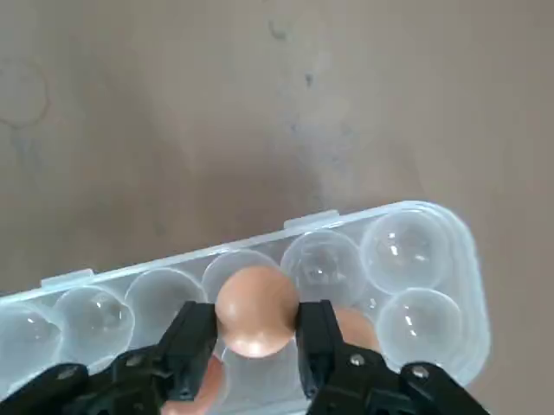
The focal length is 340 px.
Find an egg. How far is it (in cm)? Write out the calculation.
Position in the image: (256, 304)
Opposite edges: (257, 266), (257, 357)
Size in pixels = 357 - 266 = 91 px
Actual size: about 3.5 cm
Depth = focal length * actual size / size in pixels = 340 * 3.5 / 91 = 13.1 cm
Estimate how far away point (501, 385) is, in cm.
22.4
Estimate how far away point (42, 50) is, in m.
0.211
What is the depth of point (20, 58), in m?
0.212
